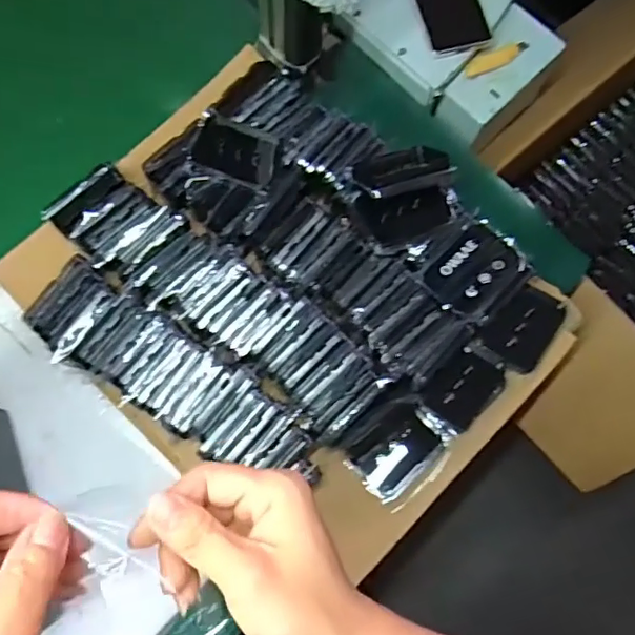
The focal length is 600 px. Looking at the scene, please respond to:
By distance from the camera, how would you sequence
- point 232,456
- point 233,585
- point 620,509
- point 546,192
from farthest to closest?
1. point 620,509
2. point 546,192
3. point 232,456
4. point 233,585

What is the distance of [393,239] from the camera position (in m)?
0.588

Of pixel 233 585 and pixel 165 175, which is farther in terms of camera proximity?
pixel 165 175

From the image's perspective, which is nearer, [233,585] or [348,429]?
[233,585]

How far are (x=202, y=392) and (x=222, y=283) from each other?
0.351 feet

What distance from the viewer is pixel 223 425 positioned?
1.797 feet

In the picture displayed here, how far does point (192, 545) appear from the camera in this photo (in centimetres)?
28.4

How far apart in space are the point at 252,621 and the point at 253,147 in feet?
1.495

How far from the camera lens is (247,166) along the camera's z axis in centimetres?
60.3

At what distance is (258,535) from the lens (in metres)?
0.295

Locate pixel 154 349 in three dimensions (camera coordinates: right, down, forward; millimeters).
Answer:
(-153, 30, 562)

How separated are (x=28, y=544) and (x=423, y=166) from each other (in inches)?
17.70

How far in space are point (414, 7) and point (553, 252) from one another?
1.037 ft

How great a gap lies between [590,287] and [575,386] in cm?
12.7

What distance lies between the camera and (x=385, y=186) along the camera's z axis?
55.2 cm

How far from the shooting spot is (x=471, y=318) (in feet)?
1.857

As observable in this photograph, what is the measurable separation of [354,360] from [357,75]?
37.7 cm

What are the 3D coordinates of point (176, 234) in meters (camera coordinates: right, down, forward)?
(-0.140, -0.082, 0.593)

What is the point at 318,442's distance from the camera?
543 mm

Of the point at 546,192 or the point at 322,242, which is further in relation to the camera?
the point at 546,192

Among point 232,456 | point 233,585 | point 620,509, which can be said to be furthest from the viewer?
point 620,509

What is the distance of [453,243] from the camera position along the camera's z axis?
58.1 cm

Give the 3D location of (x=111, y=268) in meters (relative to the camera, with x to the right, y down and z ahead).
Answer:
(-0.198, -0.047, 0.578)
